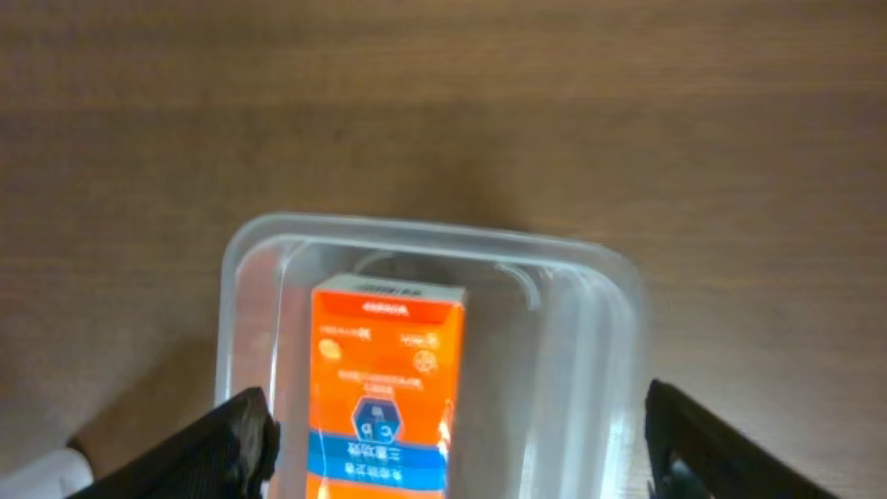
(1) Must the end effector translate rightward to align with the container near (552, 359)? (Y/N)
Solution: Y.
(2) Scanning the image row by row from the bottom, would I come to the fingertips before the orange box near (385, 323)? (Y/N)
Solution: Y.
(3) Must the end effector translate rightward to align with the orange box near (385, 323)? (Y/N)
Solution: N.
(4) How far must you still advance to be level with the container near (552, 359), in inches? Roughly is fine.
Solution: 5 in more.
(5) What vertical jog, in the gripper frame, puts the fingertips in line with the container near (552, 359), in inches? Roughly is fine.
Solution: The up/down offset of the container near (552, 359) from the tool axis, in the gripper's own frame, is 3 in down.
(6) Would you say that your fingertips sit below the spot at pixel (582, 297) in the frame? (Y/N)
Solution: Y.
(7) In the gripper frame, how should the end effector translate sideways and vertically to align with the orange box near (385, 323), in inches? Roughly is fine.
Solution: The gripper should go 1 in to the left and 1 in down.
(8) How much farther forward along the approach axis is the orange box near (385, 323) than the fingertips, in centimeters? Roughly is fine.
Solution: Close to 7 cm.
